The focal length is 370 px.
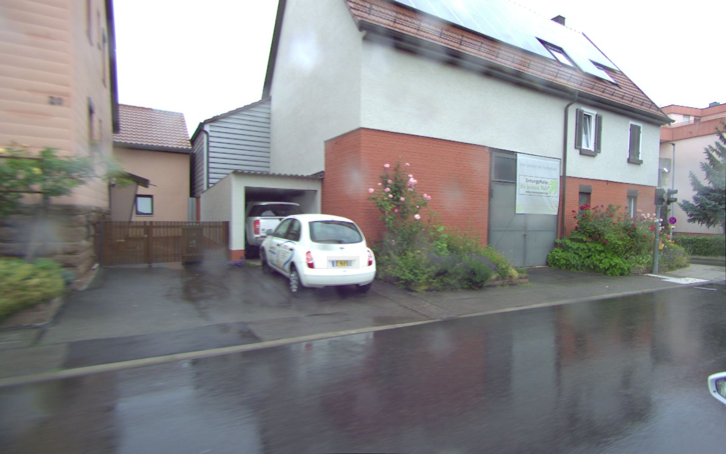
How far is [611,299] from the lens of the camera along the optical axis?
12.8m

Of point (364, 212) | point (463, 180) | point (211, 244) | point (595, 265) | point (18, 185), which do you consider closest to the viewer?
point (18, 185)

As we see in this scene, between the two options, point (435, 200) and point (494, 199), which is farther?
point (494, 199)

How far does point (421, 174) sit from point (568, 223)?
744 centimetres

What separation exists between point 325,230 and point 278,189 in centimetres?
676

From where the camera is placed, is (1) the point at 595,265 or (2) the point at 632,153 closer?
(1) the point at 595,265

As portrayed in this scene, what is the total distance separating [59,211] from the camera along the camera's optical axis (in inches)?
255

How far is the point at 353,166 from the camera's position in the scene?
32.0ft

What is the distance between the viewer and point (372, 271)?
7380mm

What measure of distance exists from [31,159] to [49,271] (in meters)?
1.64

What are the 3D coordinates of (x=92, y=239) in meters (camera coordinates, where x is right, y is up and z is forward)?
(-6.37, -0.22, 8.66)

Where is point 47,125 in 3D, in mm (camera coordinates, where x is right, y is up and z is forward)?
(-5431, 1704, 6342)

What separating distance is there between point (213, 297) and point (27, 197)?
497cm

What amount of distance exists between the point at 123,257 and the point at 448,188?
29.4 ft

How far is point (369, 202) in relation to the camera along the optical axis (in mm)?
9755

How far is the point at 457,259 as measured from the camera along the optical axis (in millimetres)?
8544

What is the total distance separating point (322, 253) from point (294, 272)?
0.62 meters

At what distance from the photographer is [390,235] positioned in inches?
377

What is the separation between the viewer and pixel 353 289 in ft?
23.9

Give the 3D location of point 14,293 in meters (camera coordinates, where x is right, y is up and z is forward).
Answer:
(-4.40, -0.76, 4.66)

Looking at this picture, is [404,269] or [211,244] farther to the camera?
[211,244]

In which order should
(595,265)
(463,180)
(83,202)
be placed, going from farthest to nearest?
1. (595,265)
2. (463,180)
3. (83,202)

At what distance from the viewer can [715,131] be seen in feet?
92.8
